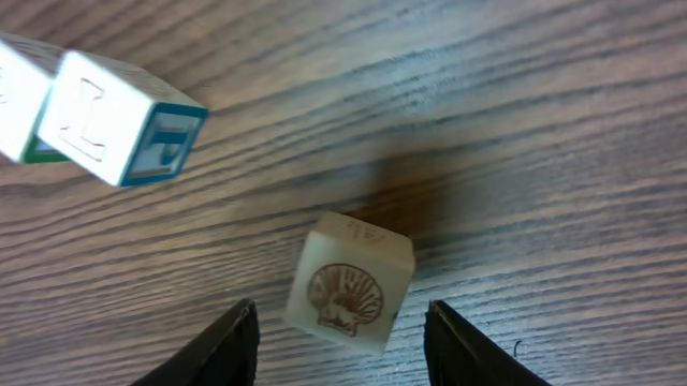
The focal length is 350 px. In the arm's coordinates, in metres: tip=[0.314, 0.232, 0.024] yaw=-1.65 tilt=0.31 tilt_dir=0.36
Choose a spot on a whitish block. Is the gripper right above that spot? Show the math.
Whitish block: at (29, 57)
Going straight down, the gripper lands at: (339, 319)
Offset right in the picture ≈ -0.097 m
Offset up in the picture ≈ 0.073 m
Picture right, in the arm's axes = (cos(yaw), sin(yaw)) = (cos(-1.65), sin(-1.65)) = (-0.079, -0.997)
Picture up, in the arm's axes = (-sin(yaw), cos(yaw)) = (0.997, -0.079)
Move = offset right × picture right + offset up × picture up = -0.097 × (-0.079, -0.997) + 0.073 × (0.997, -0.079) = (0.080, 0.091) m
Goal = tip + move = (0.314, 0.232) + (0.080, 0.091) = (0.394, 0.323) m
Distance to move = √(0.080² + 0.091²) = 0.121 m
Lined up (within 0.02 m)? 0.121 ≥ 0.02, so no
